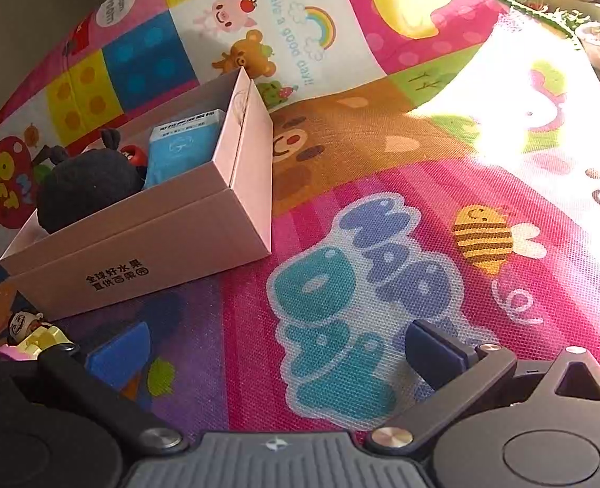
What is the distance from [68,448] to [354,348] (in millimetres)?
129

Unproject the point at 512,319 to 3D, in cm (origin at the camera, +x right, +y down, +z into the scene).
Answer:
(8.6, 3.1, 13.9)

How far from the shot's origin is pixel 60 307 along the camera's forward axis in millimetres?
254

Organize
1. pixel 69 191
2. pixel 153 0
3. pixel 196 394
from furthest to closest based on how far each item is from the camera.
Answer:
1. pixel 153 0
2. pixel 69 191
3. pixel 196 394

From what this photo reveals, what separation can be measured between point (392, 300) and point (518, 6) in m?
0.462

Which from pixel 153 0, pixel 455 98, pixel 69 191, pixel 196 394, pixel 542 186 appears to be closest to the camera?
pixel 196 394

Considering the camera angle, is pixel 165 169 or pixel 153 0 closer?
pixel 165 169

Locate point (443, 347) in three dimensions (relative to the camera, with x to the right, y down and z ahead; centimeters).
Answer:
(4.1, 2.9, 10.3)

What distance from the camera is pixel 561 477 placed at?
43mm

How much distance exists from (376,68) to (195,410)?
1.293ft

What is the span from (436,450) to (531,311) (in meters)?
0.109

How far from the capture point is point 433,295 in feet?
0.539

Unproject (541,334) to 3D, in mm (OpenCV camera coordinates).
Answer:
(94, 36, 129)

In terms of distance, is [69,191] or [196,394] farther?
[69,191]

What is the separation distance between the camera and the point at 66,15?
0.972 meters

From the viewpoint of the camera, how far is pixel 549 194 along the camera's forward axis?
0.200 metres

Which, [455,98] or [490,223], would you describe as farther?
[455,98]

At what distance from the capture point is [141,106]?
41.8 cm

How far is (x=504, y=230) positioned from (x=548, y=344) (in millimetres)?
71

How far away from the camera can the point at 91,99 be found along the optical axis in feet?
1.354

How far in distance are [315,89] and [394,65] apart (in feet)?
0.319

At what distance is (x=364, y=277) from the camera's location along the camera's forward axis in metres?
0.188

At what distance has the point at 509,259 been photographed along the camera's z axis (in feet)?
0.537
